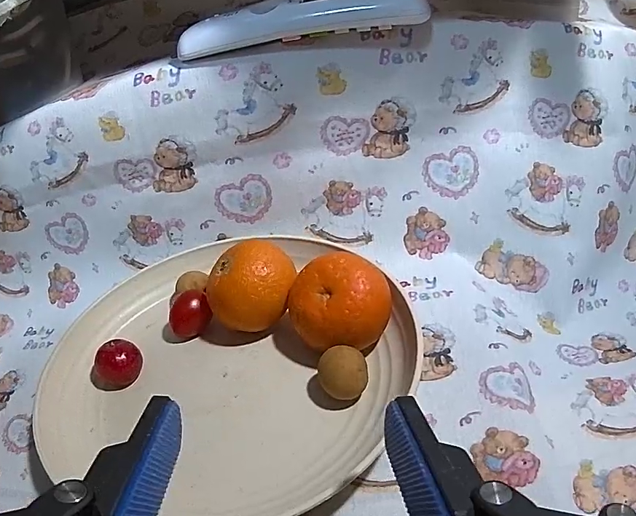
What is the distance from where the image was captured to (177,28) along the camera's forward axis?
30.2 centimetres

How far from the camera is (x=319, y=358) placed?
0.648 feet

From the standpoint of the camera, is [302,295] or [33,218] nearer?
[302,295]

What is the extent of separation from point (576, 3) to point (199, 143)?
0.264m

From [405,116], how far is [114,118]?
172 mm

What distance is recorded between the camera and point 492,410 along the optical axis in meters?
0.180

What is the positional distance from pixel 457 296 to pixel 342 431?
0.370 feet

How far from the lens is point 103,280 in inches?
11.62

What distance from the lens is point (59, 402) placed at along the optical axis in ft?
0.636

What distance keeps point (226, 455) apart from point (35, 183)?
21.8cm

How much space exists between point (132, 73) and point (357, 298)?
184 mm

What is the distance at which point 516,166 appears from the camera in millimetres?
256

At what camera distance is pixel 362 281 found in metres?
0.205

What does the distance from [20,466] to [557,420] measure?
275 millimetres

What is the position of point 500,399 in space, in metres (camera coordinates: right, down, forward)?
(0.084, 0.062, 0.184)

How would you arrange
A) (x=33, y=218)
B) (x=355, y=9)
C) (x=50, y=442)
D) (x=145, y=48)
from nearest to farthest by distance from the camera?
(x=50, y=442)
(x=355, y=9)
(x=33, y=218)
(x=145, y=48)

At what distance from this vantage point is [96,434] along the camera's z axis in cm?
19.2

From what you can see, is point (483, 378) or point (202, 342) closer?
point (483, 378)

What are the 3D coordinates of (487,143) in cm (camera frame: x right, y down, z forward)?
(10.6, -7.2, 25.8)

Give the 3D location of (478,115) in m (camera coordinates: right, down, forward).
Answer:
(0.099, -0.088, 0.252)

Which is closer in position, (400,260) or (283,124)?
(283,124)

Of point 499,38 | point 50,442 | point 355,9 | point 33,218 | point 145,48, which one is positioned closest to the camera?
point 50,442

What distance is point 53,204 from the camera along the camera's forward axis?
0.874ft
